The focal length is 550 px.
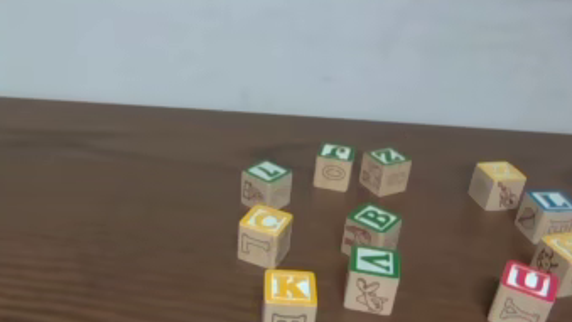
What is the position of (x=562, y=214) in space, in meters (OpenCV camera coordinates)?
(0.202, 0.041, 0.423)

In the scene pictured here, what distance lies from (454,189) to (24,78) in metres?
0.477

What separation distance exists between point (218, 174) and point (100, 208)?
0.367 feet

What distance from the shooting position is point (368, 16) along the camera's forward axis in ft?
1.900

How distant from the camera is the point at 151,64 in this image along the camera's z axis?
60.3 cm

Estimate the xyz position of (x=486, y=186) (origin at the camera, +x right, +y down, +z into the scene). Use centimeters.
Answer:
(16.3, 2.2, 46.8)

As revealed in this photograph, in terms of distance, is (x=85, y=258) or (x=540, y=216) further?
(x=540, y=216)

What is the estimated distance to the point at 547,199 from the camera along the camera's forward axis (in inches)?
17.15

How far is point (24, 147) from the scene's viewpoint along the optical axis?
511 millimetres

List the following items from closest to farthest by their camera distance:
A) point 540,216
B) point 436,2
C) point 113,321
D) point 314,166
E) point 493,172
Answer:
point 113,321 → point 540,216 → point 493,172 → point 314,166 → point 436,2

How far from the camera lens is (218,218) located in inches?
16.95

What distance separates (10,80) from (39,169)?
192 mm

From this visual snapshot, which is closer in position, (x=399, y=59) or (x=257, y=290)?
(x=257, y=290)

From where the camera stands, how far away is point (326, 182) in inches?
18.94

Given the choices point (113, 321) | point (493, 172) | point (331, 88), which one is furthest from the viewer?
point (331, 88)

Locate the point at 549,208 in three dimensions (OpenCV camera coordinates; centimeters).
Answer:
(19.3, 3.6, 42.5)

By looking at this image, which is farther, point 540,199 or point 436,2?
point 436,2

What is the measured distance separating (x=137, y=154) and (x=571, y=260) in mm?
365

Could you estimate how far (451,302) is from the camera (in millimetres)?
367

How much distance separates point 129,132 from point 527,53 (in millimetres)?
417

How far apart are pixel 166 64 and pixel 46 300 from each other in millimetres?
336

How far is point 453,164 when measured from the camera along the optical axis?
1.785ft

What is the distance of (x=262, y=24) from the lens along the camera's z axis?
1.913 ft
